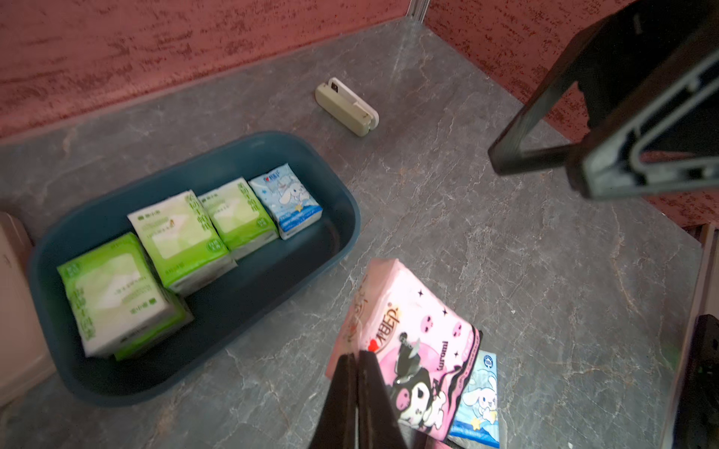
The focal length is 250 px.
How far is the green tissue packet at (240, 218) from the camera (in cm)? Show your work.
Real size ≈ 7.7 cm
Edges: (222, 186), (257, 248)
Size in pixels = √((257 - 222)² + (248 - 186)²) = 71 px
Depth = focal length × real size / size in pixels = 250 × 7.7 / 71 = 27.1 cm
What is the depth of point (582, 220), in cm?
40.8
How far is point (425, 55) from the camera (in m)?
0.541
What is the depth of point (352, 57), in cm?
49.0
